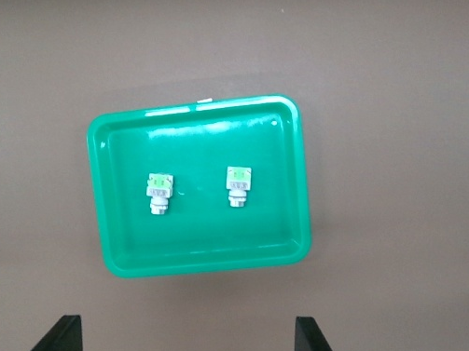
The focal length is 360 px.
Q1. Along the gripper's forward direction, how far do the fingertips have left to the green tray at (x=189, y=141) (metres)? Leave out the unit.
A1. 0.431

Q2. Tell me which way, left or right, the TCP should go for the green tray.
A2. left

